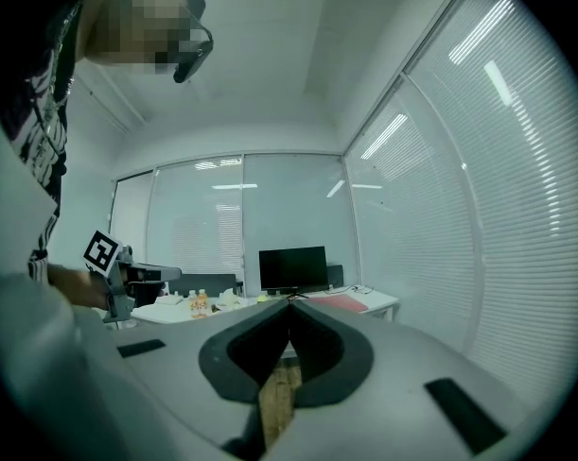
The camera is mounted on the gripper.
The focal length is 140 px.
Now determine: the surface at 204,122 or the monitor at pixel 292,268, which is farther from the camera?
surface at 204,122
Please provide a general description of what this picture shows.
A wide-angle view from a gripper shows an office with glass partitions and blinds, a white desk bearing a dark monitor and bottles, and a person at the left holding a device with a square black-and-white marker.
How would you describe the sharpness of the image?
Somewhat soft and blurry
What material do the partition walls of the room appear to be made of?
Glass panels in frames
